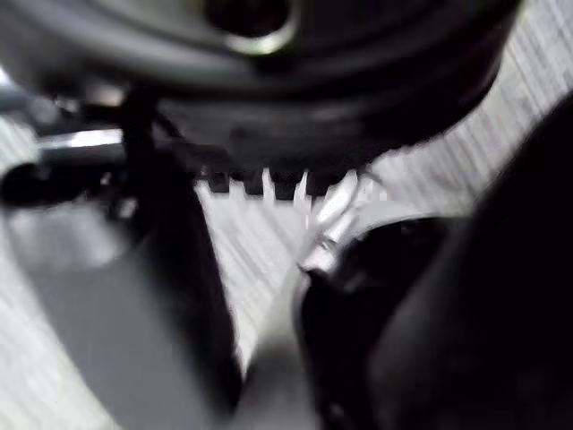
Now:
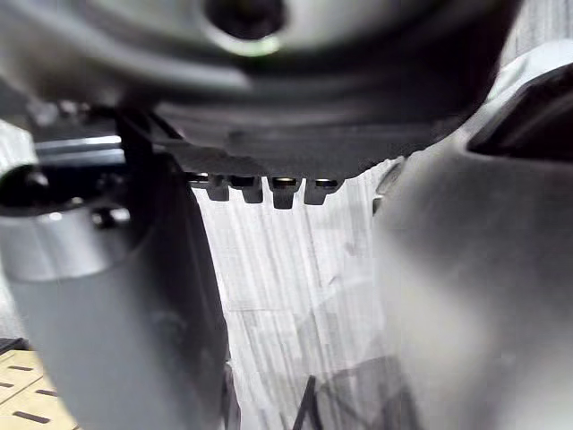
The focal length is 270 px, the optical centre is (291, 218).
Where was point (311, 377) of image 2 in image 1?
hidden
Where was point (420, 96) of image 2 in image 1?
on the gripper
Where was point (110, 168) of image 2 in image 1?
on the gripper
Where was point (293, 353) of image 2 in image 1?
hidden
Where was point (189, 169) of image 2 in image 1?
on the gripper
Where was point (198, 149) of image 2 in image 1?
on the gripper
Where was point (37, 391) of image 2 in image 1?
out of view
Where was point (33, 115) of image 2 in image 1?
on the gripper
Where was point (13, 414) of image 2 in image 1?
out of view
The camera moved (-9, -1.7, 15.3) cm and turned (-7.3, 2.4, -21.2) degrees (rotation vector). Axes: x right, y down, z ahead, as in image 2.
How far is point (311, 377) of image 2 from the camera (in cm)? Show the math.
In image 1: hidden, so can't triangulate
Depth: about 77.1 cm
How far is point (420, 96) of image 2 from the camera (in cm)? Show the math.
In image 1: it moves with the camera, so can't triangulate
Depth: about 4.7 cm
